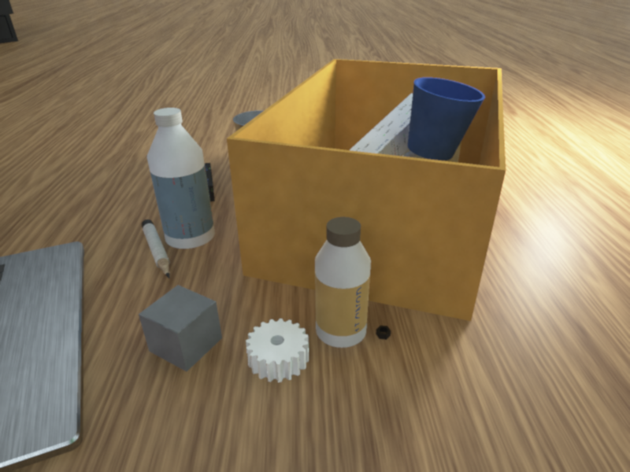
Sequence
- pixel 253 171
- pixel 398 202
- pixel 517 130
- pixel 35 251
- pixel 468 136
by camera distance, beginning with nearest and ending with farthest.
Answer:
pixel 398 202 → pixel 253 171 → pixel 35 251 → pixel 468 136 → pixel 517 130

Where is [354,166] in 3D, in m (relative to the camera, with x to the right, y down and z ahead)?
(0.037, -0.065, 0.426)

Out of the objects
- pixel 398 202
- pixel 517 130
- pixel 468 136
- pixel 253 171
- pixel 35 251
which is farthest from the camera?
pixel 517 130

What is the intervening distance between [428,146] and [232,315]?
325 mm

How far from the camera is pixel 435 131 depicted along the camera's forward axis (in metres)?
0.58

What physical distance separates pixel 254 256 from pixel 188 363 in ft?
0.48

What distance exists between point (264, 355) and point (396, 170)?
20.4 cm

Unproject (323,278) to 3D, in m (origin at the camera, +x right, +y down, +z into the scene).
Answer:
(0.007, 0.038, 0.411)

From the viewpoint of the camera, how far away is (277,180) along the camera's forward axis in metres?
0.46

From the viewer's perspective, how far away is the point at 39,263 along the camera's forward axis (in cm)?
55.1

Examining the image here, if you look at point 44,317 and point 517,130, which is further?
point 517,130

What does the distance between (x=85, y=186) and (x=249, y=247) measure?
0.39m

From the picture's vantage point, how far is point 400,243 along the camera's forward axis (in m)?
0.45

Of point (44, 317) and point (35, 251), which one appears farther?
point (35, 251)

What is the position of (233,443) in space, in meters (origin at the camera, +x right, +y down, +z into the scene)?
(-0.064, 0.164, 0.363)

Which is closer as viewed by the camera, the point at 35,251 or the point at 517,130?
the point at 35,251

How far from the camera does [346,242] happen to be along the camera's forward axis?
1.293 ft

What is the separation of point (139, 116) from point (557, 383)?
984 millimetres

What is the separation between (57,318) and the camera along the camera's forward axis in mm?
469

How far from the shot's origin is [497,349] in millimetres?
443

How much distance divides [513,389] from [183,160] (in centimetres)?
41.7

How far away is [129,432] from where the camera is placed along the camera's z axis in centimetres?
37.2

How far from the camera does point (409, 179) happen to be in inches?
16.38
